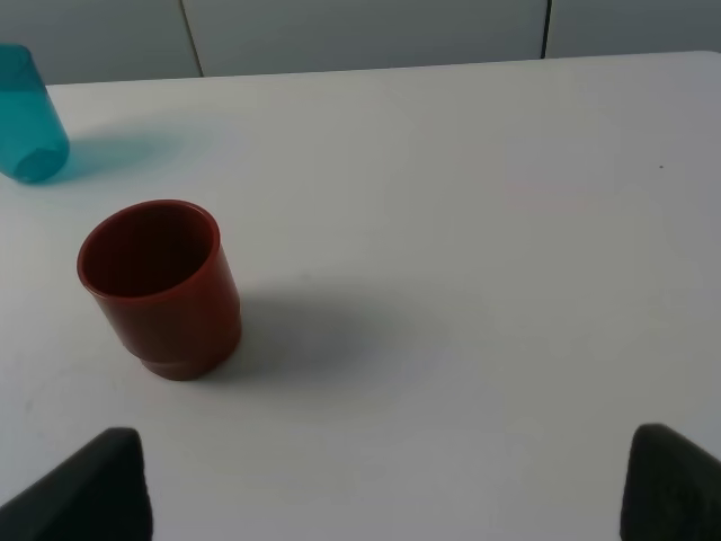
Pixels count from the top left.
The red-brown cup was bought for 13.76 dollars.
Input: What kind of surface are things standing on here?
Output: They are standing on a smooth, plain white tabletop.
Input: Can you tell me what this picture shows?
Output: It shows a white table with an empty red-brown cup on the left and a translucent teal tumbler partly cut off at the left edge, with two dark gripper fingers in the bottom corners and grey panels behind.
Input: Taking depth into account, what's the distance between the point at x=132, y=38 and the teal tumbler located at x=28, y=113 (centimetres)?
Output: The real-world distance between the point at x=132, y=38 and the teal tumbler located at x=28, y=113 is approximately 25.2 cm.
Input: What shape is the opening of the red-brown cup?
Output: Its opening is round.
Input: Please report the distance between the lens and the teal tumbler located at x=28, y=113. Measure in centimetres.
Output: The camera's distance to the teal tumbler located at x=28, y=113 comes out to 48.6 cm.
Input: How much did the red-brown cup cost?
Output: The red-brown cup cost 13.76 dollars.
